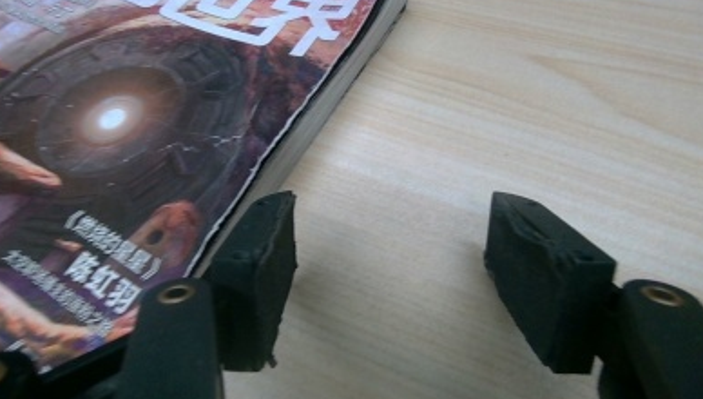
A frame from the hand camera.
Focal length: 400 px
Estimate how far from the lens the magazine near <144, 113> is. about 15.1 cm
What depth would a depth sensor at the camera report for the surface at <606, 387>? about 6.6 cm
What is the depth value of the surface at <553, 116>? about 13.1 cm
